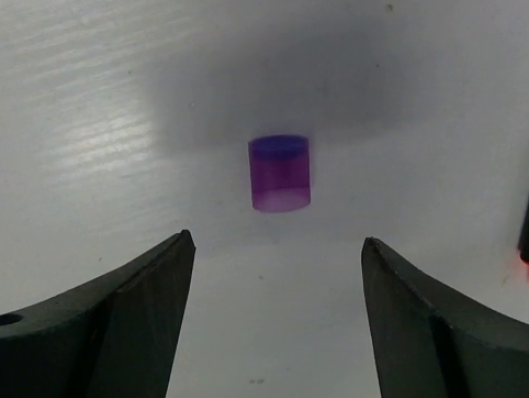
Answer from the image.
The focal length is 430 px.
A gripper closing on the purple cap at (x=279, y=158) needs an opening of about 2.5cm.
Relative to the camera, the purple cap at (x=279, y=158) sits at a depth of 18.0cm.
